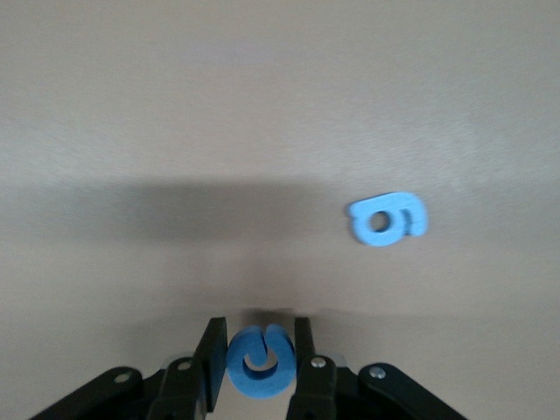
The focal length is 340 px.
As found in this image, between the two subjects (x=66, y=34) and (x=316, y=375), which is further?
(x=66, y=34)

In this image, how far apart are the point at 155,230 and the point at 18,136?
0.279 feet

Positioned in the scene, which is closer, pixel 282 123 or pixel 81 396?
pixel 81 396

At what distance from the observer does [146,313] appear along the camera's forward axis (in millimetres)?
174

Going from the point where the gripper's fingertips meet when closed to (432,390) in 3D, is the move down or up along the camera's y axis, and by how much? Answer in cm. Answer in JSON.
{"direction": "down", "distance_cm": 3.0}

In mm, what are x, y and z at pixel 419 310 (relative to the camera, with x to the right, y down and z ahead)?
(68, 49, 166)

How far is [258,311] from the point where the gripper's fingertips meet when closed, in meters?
0.012

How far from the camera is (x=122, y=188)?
0.170 m

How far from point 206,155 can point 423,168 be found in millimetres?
105

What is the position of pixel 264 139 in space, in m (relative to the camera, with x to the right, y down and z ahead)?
(-0.008, -0.035, 0.165)

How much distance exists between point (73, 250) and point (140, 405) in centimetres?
10.2

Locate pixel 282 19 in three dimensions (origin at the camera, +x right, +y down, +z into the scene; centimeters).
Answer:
(0.0, -9.2, 16.1)

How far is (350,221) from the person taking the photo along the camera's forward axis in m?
0.166

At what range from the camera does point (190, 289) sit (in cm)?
17.2

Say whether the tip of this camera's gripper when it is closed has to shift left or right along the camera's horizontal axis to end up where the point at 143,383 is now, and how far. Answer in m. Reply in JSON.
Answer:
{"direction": "left", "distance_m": 0.035}

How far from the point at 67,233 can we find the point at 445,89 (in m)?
0.201

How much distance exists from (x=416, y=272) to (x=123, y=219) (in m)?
0.149

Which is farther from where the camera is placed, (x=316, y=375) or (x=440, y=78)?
(x=440, y=78)

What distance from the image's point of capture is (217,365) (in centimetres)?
13.6

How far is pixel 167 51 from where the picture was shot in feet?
0.541

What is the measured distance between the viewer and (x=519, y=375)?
0.166m

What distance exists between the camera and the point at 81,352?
0.579 feet

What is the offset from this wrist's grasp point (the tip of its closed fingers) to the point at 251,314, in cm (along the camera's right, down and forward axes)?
(-0.4, -0.8, 0.7)

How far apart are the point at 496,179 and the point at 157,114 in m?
0.168

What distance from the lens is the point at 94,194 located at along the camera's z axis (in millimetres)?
171
